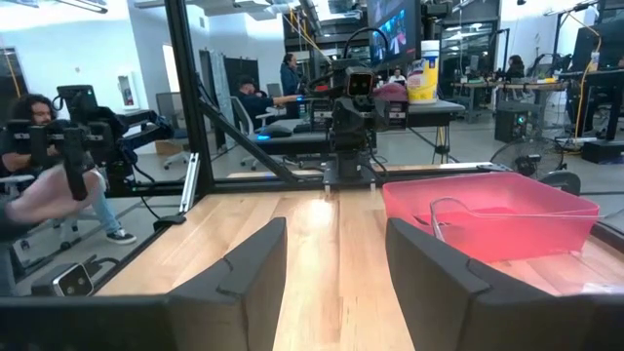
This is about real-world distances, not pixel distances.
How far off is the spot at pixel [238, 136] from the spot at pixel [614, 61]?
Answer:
I get 464.8 cm.
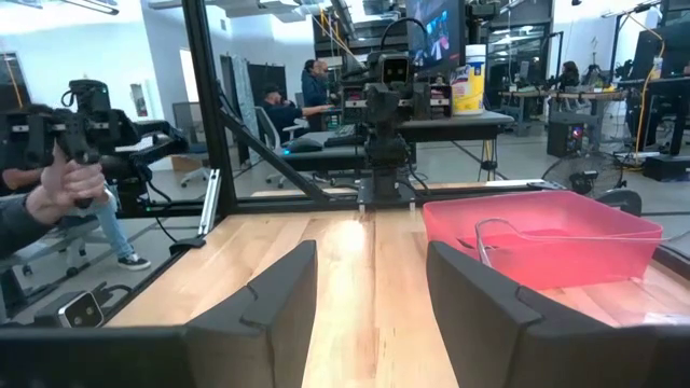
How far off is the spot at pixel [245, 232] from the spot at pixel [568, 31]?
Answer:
I get 551.1 cm.
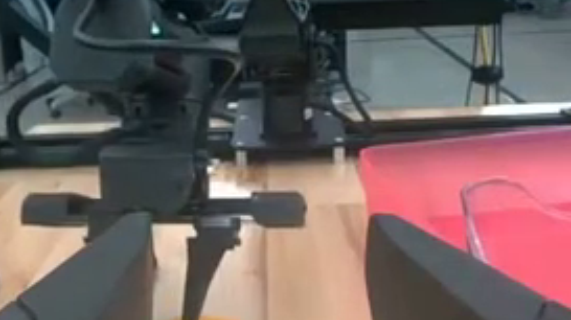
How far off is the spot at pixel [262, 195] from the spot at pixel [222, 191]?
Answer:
I get 25.5 cm.
